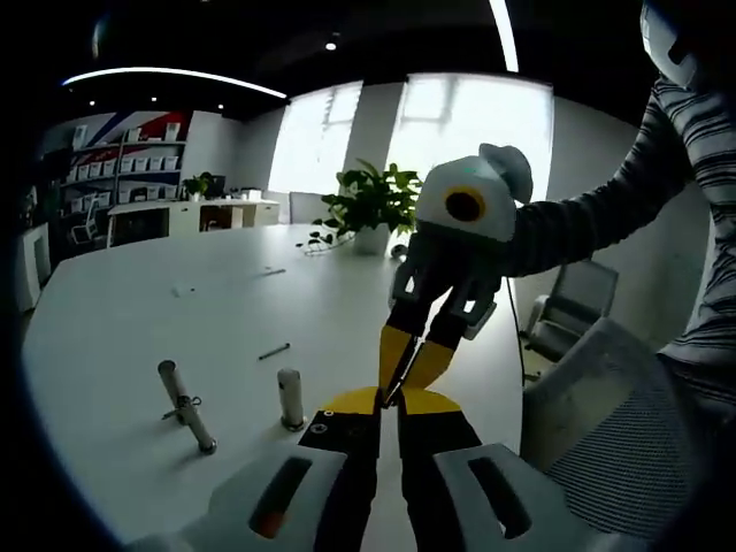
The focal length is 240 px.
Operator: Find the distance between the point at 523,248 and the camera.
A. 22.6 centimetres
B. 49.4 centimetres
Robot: A. 22.6 centimetres
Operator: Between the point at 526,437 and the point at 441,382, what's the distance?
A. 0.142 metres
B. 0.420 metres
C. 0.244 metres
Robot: A. 0.142 metres
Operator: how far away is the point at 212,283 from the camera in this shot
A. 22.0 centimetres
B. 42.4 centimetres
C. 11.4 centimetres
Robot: B. 42.4 centimetres
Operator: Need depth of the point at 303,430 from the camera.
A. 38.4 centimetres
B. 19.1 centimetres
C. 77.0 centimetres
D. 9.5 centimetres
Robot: B. 19.1 centimetres
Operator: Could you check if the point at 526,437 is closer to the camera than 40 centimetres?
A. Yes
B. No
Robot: A. Yes
